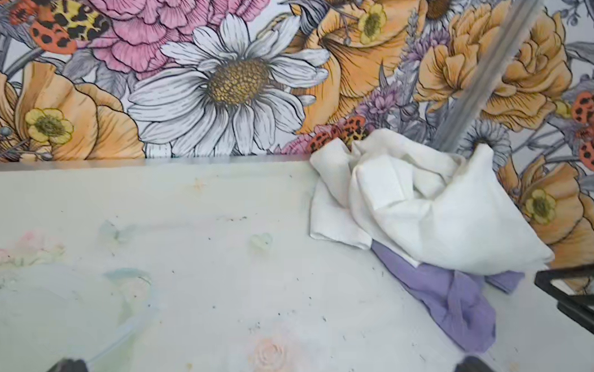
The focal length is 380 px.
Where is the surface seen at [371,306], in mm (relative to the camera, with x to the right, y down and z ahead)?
(96, 149, 523)

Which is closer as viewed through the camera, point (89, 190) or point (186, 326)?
point (186, 326)

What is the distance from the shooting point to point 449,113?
0.921m

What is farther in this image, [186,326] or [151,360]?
[186,326]

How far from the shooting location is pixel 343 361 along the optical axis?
17.76 inches

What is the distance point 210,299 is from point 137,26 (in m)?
0.350

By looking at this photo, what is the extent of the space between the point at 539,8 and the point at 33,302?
0.956 m

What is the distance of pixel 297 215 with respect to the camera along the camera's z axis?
2.010 ft

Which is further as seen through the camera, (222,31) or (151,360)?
(222,31)

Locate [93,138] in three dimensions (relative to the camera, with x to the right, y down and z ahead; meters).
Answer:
(-0.317, -0.069, 0.566)

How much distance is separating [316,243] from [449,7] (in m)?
0.489

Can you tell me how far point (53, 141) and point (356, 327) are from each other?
49.4 centimetres

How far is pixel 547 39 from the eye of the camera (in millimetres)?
768

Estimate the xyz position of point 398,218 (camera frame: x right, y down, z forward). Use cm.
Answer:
(13.9, 4.1, 54.5)

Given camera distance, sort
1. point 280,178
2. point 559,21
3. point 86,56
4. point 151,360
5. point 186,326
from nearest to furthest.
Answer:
point 151,360 → point 186,326 → point 86,56 → point 280,178 → point 559,21

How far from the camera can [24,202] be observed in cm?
46.6

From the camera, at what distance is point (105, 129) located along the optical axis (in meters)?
0.567

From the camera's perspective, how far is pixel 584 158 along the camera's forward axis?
73.7cm

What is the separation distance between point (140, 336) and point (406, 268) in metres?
0.361

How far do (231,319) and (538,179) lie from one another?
68.8 centimetres

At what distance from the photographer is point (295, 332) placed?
45.8 centimetres

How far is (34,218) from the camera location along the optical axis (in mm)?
454

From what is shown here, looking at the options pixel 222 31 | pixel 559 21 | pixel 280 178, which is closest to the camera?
pixel 222 31
